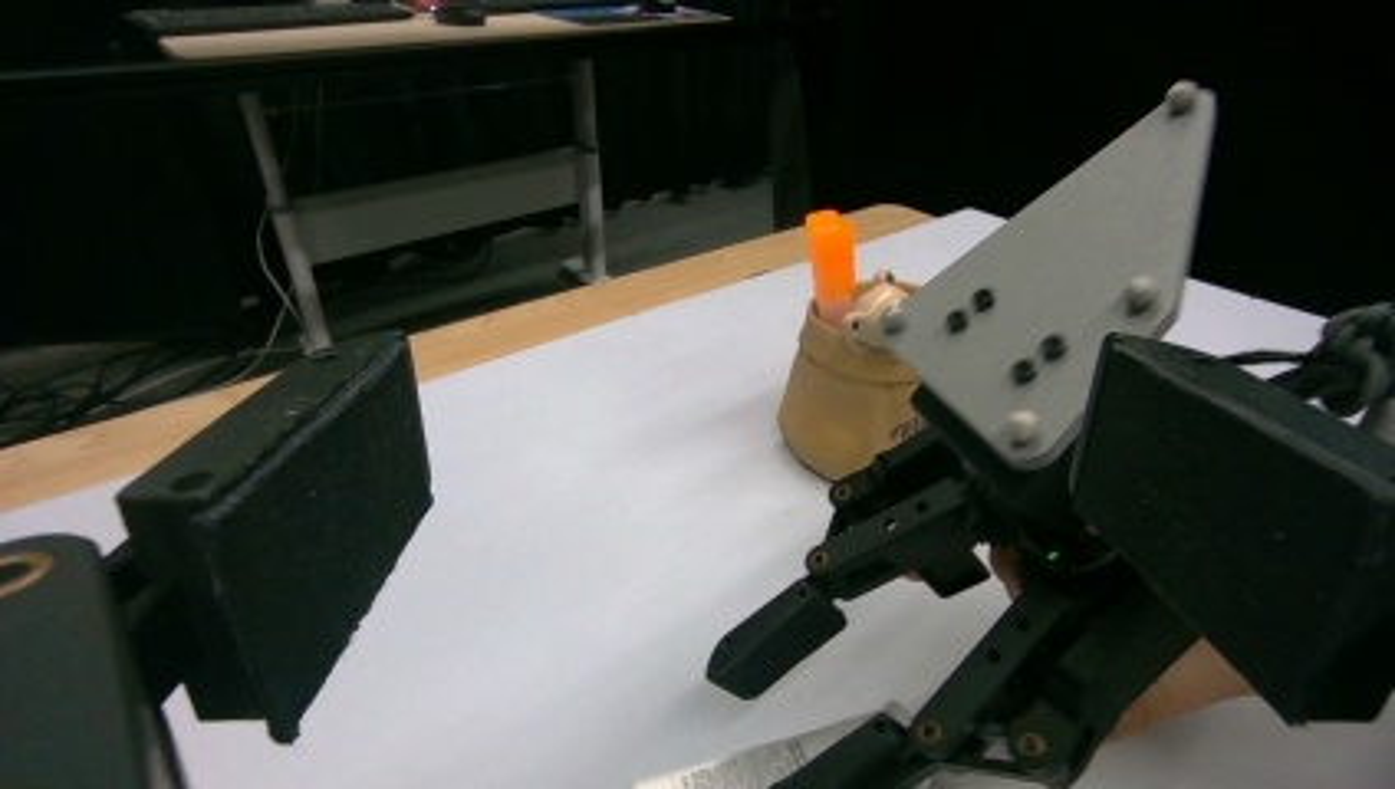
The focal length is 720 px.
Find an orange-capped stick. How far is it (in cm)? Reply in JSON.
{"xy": [827, 225], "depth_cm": 31.5}
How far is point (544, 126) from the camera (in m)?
2.19
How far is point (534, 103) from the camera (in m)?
2.13
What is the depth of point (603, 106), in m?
2.34
